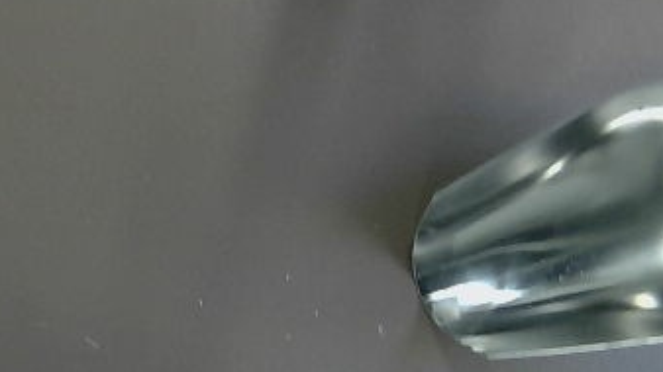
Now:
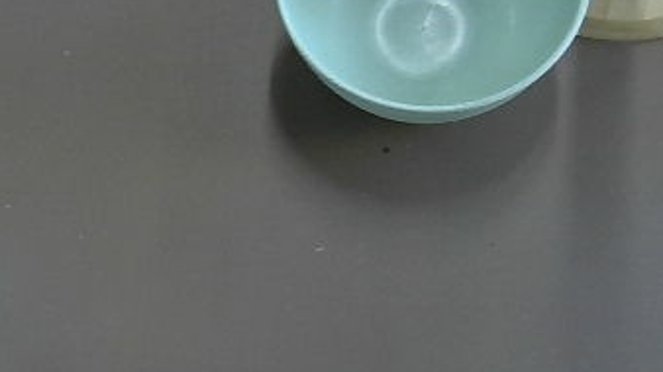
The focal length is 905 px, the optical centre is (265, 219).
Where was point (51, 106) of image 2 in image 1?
out of view
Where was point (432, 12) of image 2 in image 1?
out of view
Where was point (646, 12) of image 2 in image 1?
out of view
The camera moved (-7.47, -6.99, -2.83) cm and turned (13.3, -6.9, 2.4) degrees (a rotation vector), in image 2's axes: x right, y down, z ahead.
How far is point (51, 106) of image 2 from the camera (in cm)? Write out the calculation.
In image 1: out of view, so can't triangulate
Estimated depth ~ 46.1 cm
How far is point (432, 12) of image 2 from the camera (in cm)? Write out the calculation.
In image 1: out of view, so can't triangulate
Estimated depth ~ 45.4 cm
